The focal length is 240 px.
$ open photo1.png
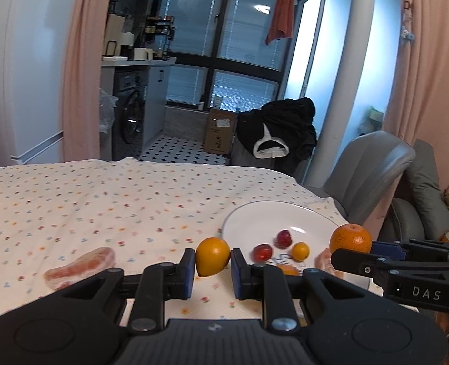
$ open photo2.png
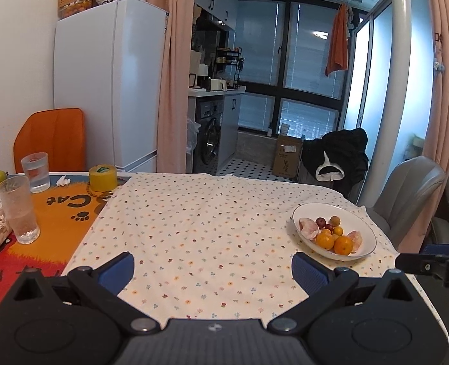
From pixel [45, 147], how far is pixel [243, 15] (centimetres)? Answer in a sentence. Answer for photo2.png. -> The distance is about 284.8 cm.
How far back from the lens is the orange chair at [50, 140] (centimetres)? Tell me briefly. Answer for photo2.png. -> About 97.2 cm from the camera.
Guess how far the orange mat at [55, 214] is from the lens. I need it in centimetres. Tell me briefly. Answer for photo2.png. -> About 46.4 cm from the camera.
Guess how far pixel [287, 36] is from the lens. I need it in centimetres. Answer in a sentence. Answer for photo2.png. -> Its depth is about 250.0 cm.
